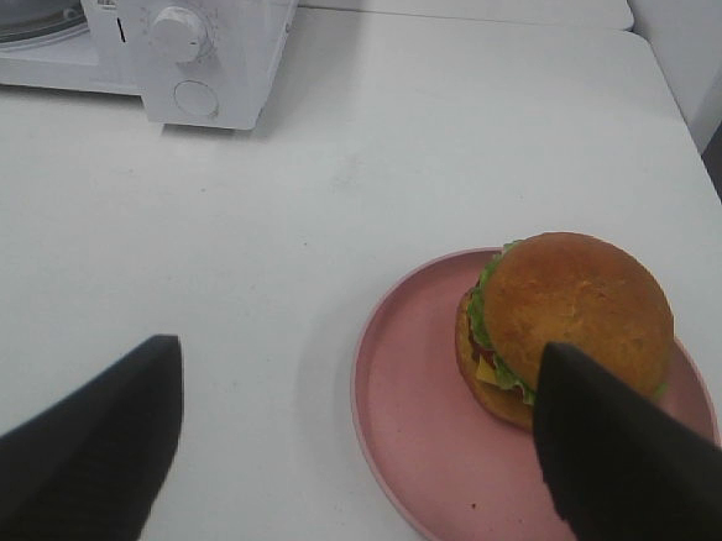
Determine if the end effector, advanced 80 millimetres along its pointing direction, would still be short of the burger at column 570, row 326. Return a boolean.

True

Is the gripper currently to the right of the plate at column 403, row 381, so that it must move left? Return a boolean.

False

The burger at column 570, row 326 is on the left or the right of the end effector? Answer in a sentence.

With the gripper as reference, the burger at column 570, row 326 sits to the right.

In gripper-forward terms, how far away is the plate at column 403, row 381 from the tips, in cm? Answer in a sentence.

Along the tool axis, the plate at column 403, row 381 sits beyond the tool tip by 21.8 centimetres.

